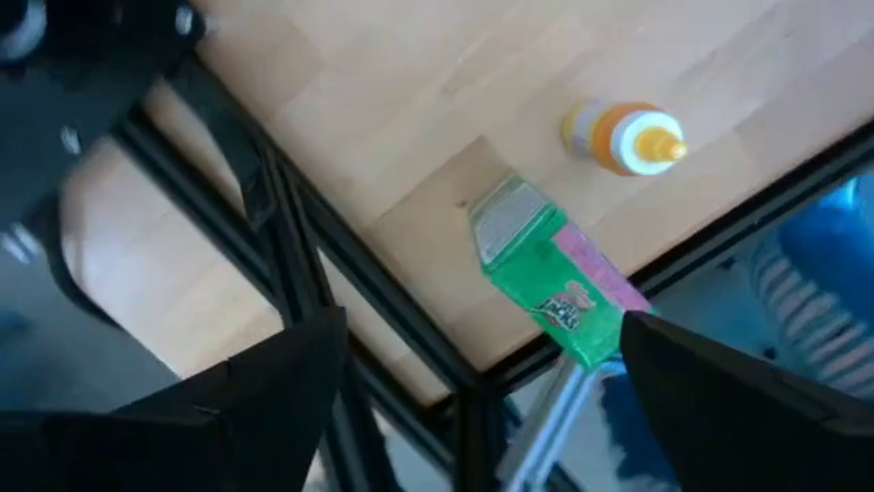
Lateral offset, tool tip to the green carton at x=553, y=286?
A. right 4 cm B. left 4 cm
A
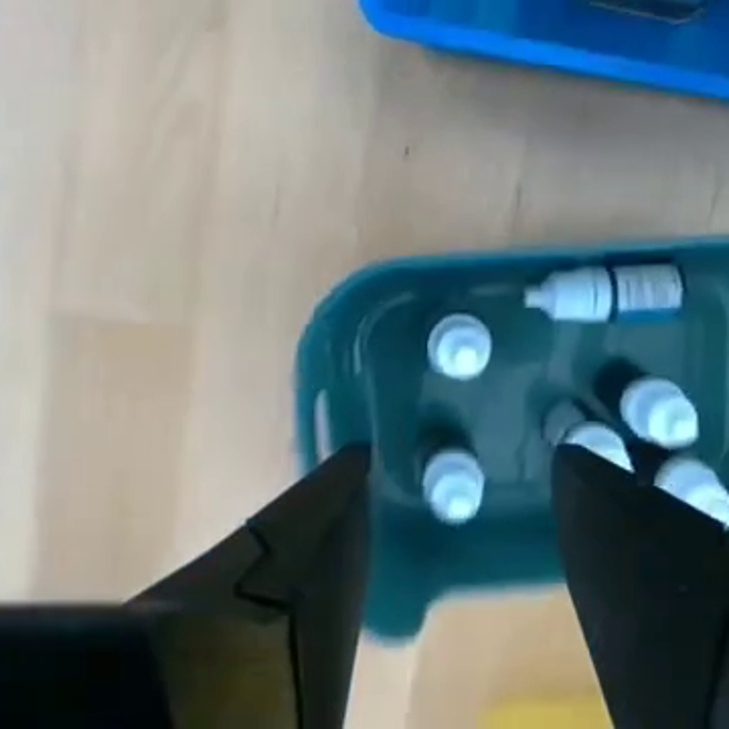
Lateral offset, tool tip to the blue tray at x=677, y=49?
A. left 7 cm B. right 7 cm
B
